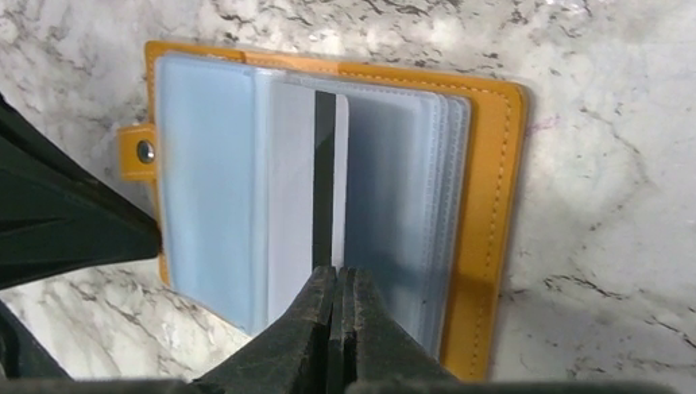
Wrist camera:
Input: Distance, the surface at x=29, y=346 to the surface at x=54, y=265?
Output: approximately 7.8 inches
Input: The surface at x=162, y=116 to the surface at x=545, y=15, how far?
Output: approximately 5.6 inches
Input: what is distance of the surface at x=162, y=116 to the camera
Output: approximately 8.5 inches
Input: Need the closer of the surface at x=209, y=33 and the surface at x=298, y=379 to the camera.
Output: the surface at x=298, y=379
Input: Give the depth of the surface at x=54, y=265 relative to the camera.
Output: approximately 9.4 inches
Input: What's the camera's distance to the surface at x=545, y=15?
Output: approximately 5.3 inches
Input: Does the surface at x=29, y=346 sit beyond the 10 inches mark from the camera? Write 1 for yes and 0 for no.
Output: 1
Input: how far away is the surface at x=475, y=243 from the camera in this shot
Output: approximately 5.9 inches
